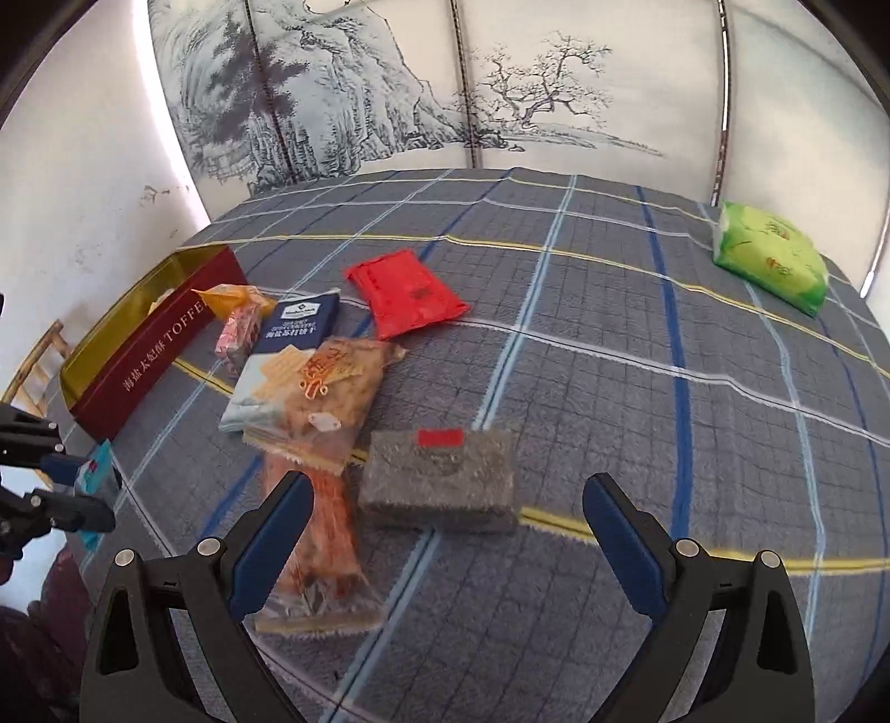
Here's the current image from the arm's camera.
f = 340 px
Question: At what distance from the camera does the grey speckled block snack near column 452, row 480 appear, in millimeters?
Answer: The grey speckled block snack near column 452, row 480 sits about 121 millimeters away.

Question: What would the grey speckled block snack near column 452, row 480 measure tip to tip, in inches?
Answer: Looks like 2.2 inches.

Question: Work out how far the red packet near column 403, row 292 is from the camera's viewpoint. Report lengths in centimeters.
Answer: 23.0 centimeters.

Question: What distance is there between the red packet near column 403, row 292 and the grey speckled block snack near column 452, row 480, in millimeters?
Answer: I get 149 millimeters.

